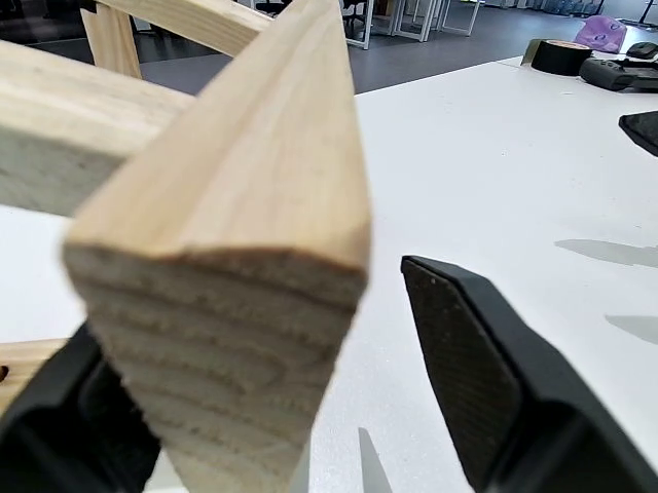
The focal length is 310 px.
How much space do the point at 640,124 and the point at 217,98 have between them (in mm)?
242

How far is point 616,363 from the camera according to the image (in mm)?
170

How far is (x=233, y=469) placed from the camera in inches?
2.68

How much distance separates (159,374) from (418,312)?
0.214 feet

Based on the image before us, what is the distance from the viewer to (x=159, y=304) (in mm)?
38

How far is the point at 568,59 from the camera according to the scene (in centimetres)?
65.0

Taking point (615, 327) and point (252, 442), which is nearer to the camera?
point (252, 442)

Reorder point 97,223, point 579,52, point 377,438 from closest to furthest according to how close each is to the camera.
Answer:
point 97,223, point 377,438, point 579,52

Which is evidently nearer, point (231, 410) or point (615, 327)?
point (231, 410)

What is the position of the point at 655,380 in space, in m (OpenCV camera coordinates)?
(0.175, 0.065, 0.162)

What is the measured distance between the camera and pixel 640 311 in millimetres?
198

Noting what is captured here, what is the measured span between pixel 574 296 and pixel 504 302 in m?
0.19

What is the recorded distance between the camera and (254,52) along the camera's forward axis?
74 millimetres

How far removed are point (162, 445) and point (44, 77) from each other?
0.08m

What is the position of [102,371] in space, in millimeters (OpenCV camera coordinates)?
(-36, 18, 50)

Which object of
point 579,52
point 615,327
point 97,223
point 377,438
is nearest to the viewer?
point 97,223

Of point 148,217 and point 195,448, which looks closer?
point 148,217

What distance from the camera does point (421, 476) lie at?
5.13 inches

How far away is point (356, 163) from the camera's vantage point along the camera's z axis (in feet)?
0.18

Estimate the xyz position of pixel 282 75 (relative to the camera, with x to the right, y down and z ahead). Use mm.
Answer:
(-9, -40, 68)

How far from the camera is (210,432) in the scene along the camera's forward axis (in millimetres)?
59

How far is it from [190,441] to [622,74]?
0.88 m

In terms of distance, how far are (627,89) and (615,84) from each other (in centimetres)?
9.1
